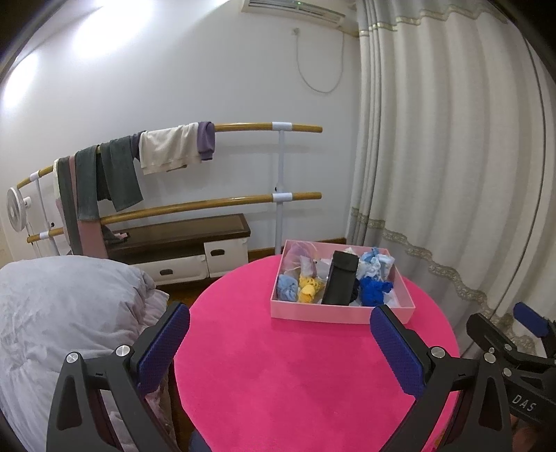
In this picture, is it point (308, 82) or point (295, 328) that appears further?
point (308, 82)

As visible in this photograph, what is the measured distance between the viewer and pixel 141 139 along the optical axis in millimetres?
932

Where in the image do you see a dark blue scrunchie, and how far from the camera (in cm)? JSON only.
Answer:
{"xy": [374, 290], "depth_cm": 37.0}

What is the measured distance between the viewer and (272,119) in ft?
4.327

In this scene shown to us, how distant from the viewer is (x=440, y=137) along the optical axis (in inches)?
31.32

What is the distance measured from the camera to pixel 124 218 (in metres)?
1.060

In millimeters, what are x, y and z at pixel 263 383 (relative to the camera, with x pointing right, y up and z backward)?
(-16, -197, -245)

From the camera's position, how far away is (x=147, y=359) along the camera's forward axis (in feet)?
0.197

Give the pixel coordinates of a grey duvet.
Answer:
(63, 320)

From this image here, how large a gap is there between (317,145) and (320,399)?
159.9 centimetres

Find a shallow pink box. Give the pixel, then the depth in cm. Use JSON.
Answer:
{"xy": [339, 314], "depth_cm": 34.1}

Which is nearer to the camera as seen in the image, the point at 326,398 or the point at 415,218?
the point at 326,398

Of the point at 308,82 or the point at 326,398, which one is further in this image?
the point at 308,82

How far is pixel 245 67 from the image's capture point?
42.72 inches

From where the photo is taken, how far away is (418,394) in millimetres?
48

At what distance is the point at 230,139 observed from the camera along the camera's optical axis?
4.356ft

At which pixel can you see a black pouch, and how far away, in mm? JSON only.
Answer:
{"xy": [341, 283], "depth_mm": 382}

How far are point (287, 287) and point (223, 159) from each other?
1.231 metres

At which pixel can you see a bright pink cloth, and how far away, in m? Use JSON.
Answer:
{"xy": [295, 376], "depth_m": 0.256}

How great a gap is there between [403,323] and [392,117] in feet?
4.343

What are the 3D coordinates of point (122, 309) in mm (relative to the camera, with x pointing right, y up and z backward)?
(-352, -164, -385)

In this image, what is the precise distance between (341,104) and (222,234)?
1308mm

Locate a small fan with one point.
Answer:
(17, 208)
